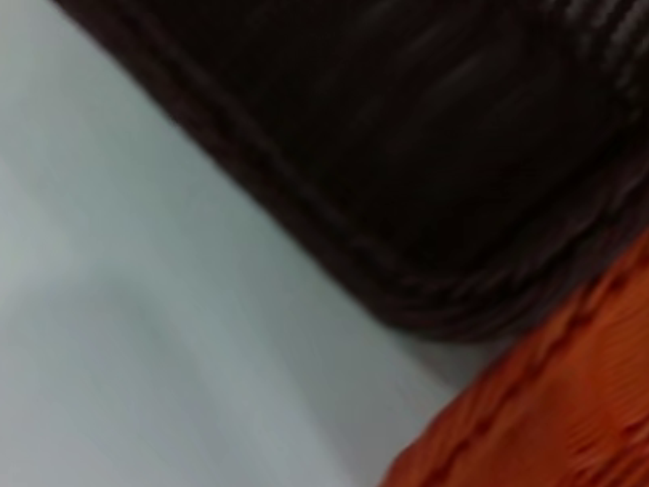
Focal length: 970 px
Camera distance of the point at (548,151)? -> The depth is 14.3 in.
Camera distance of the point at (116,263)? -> The depth is 13.6 in.
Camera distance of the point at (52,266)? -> The depth is 13.5 in.
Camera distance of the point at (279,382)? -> The depth is 13.1 in.
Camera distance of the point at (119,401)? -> The depth is 12.9 in.
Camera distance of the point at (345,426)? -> The depth is 12.9 in.
